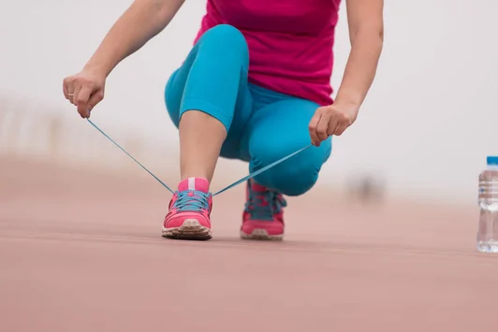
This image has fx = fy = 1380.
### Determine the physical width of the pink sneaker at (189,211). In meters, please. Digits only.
0.08

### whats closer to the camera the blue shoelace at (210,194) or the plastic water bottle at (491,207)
blue shoelace

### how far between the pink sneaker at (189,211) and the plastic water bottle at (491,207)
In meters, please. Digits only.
1.01

